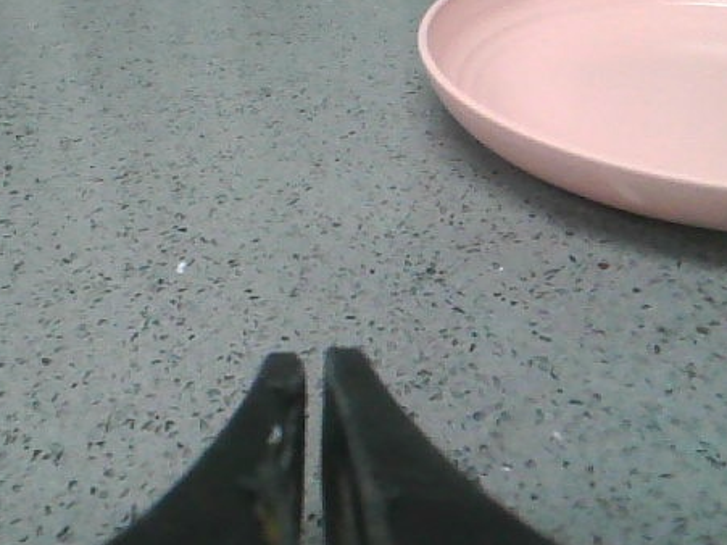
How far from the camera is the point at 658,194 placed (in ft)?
0.675

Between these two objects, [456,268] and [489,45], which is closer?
[456,268]

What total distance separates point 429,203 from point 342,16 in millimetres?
168

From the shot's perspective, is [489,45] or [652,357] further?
[489,45]

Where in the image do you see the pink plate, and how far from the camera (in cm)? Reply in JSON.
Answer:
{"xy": [648, 76], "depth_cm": 30.3}

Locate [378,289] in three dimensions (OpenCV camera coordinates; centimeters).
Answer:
(0.4, 0.4, 21.1)

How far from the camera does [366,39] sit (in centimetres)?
35.1

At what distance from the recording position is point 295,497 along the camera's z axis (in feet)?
0.243

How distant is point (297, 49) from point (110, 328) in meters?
0.187

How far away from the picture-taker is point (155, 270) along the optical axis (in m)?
0.219

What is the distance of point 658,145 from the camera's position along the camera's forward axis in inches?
10.33

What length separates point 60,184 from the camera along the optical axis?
0.257 meters

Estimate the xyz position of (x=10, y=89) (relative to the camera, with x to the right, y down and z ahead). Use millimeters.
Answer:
(-146, -75, 317)

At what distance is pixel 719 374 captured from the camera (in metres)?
0.187

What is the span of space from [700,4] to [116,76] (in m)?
0.247

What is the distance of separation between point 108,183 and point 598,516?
17.8 cm

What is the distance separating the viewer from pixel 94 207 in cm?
24.5

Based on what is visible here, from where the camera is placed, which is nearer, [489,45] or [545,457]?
[545,457]
